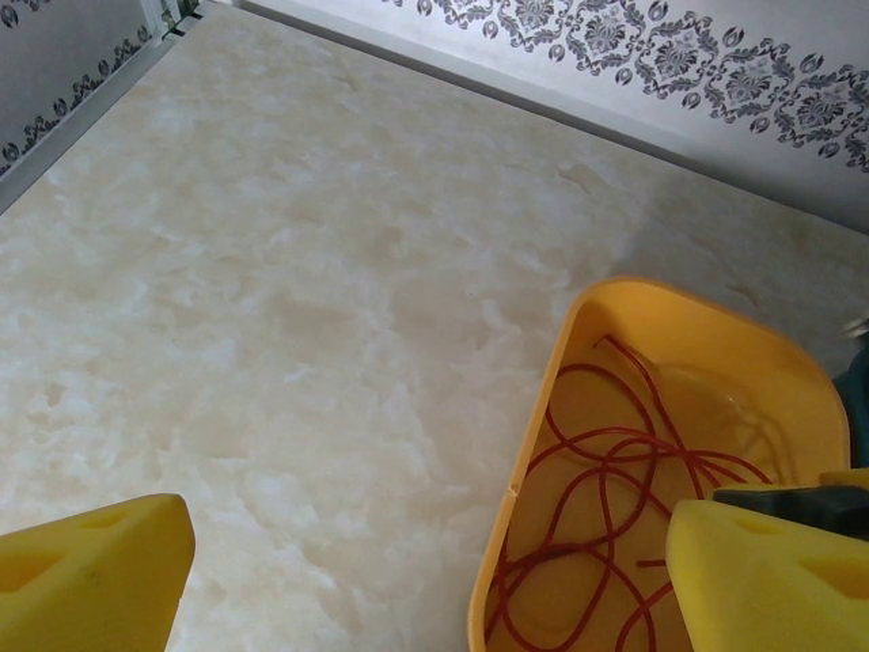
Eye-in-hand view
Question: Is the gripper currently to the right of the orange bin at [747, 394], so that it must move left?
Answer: no

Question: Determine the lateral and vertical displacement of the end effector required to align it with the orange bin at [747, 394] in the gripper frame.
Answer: right: 20.3 cm and down: 11.3 cm

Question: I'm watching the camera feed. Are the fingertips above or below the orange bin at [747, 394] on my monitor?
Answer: below

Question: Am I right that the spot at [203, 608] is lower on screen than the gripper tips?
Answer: yes

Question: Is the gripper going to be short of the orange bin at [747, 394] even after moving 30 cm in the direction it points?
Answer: no

